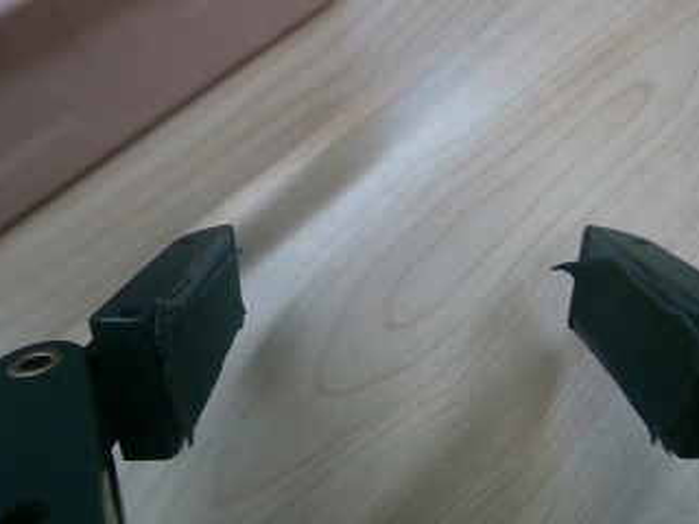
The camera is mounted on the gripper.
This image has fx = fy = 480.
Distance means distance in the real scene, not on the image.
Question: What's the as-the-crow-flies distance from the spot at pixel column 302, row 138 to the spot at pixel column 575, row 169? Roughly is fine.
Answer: approx 3 in

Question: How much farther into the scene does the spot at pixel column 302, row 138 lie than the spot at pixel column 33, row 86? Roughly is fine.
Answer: 1 in farther.

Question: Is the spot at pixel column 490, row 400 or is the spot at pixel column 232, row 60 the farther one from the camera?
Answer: The spot at pixel column 232, row 60 lies farther out.

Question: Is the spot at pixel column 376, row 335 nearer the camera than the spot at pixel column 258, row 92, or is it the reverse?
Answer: That would be the spot at pixel column 376, row 335.

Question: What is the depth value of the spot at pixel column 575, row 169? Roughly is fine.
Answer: 5 in or so.

